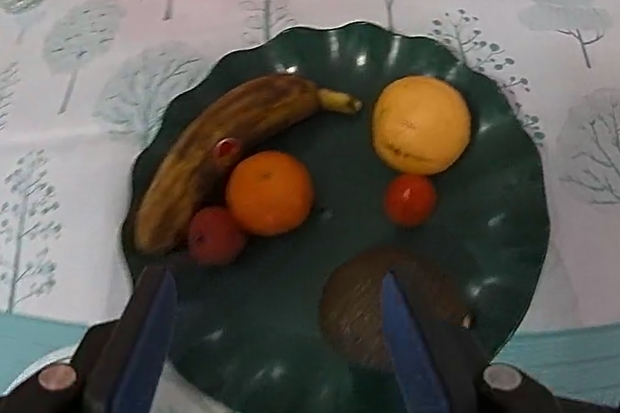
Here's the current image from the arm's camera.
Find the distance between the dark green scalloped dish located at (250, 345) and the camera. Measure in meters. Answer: 0.263
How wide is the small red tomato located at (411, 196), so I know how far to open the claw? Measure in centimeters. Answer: 2.7
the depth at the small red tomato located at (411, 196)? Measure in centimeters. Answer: 25.6
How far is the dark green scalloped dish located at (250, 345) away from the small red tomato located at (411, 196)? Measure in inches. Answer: 4.7
